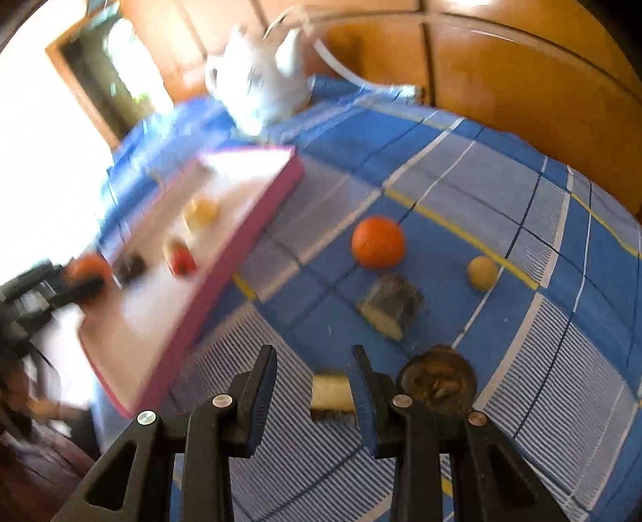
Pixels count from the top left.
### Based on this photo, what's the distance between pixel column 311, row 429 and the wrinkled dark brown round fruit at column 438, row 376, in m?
0.085 m.

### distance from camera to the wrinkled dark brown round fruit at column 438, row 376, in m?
0.121 m.

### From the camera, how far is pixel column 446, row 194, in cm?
22.0 cm.

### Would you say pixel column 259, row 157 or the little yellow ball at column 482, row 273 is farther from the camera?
Pixel column 259, row 157.

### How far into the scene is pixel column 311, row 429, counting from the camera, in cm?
13.8 cm.

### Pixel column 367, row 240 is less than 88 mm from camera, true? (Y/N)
N.

